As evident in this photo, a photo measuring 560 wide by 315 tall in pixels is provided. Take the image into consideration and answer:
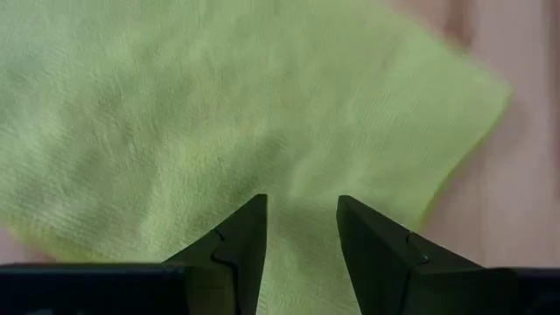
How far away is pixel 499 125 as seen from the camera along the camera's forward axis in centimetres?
14.3

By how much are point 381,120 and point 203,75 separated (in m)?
0.084

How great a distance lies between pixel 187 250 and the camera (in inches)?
2.51

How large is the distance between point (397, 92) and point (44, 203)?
162 millimetres

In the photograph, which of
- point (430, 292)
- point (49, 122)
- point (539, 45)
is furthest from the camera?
point (539, 45)

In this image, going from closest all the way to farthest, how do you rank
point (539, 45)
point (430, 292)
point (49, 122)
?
1. point (430, 292)
2. point (49, 122)
3. point (539, 45)

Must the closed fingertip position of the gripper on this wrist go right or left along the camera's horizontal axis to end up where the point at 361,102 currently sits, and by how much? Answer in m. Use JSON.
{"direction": "right", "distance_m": 0.027}

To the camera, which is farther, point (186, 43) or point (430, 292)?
point (186, 43)

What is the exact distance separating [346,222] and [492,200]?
0.316 ft

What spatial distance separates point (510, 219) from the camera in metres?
0.143

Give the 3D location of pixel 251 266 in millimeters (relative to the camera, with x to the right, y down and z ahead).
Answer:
(-8, 28, 75)

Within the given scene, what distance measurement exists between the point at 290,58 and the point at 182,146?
0.063m

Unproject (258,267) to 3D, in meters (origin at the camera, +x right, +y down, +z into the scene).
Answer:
(-0.007, 0.032, 0.086)

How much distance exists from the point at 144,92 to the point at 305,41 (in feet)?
0.246

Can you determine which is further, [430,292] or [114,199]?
[114,199]

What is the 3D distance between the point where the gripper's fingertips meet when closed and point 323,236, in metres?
0.027

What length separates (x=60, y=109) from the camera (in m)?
0.116

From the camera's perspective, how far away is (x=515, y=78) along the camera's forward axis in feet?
0.478

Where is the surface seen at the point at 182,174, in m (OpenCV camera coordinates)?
(-0.043, 0.006, 0.122)

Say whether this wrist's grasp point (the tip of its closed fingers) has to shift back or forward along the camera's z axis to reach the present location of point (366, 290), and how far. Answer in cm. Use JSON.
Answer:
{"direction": "back", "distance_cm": 2.9}

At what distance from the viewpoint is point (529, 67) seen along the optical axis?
0.482 feet

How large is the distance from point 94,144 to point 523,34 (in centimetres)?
21.5

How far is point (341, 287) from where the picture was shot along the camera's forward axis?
12.9cm

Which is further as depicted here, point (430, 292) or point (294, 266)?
point (294, 266)

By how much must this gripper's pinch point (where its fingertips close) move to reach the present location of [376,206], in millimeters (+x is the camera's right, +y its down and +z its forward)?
(34, 3, 24)

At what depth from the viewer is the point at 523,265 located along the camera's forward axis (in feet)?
0.468

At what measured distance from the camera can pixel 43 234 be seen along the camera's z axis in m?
0.113
